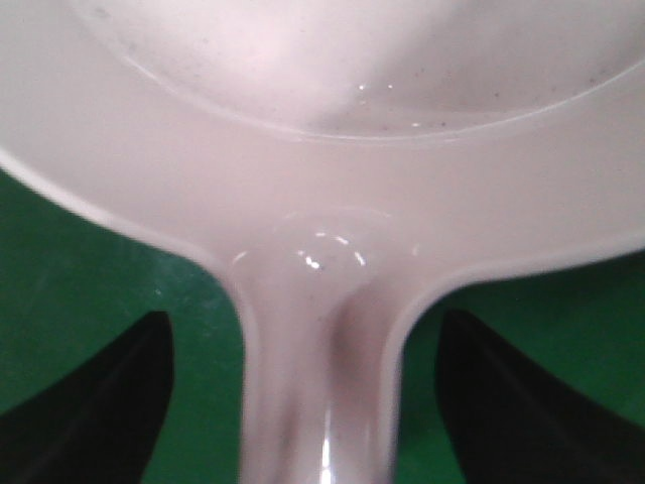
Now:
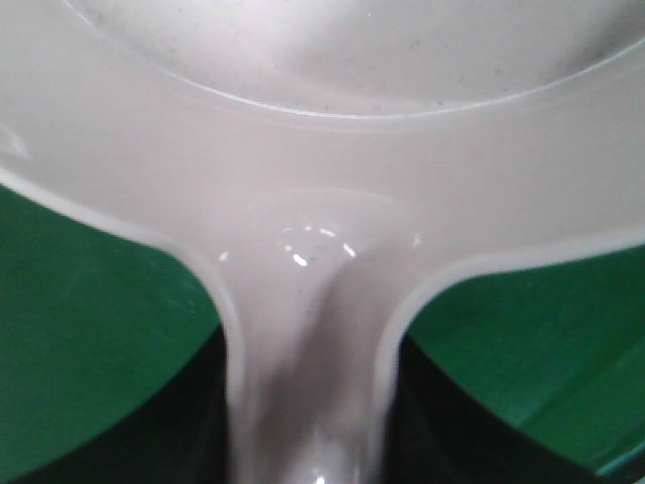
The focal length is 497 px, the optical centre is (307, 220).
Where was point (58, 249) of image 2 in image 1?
[25, 246]
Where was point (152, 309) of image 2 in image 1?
[128, 311]
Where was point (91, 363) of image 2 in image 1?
hidden
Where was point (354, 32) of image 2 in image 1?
out of view
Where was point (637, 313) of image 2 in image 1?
out of view
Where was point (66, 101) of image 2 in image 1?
out of view
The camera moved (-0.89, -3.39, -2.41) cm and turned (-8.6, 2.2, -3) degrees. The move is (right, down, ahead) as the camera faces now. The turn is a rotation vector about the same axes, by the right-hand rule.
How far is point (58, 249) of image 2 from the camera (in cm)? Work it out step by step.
In image 1: (25, 246)
Lens distortion: small
With the camera's turn undone = (25, 246) rotated by (8.6, -2.2, 3) degrees = (-2, 155)
Disparity in y = 155 - 249 = -94 px
Pixels from centre = 155 - 220 = -65 px
Depth = (focal length * move down - pixels from centre * move ahead) / disparity = (497 * (-3.39) - (-65) * (-2.41)) / (-94) = (-1684.83 - 156.65) / (-94) = -1841.48 / (-94) = 19.6 cm
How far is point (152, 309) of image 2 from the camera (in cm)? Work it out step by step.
In image 1: (128, 311)
Lens distortion: small
With the camera's turn undone = (128, 311) rotated by (8.6, -2.2, 3) degrees = (106, 226)
Disparity in y = 226 - 309 = -83 px
Pixels from centre = 226 - 220 = 6 px
Depth = (focal length * move down - pixels from centre * move ahead) / disparity = (497 * (-3.39) - 6 * (-2.41)) / (-83) = (-1684.83 - (-14.46)) / (-83) = -1670.37 / (-83) = 20.1 cm
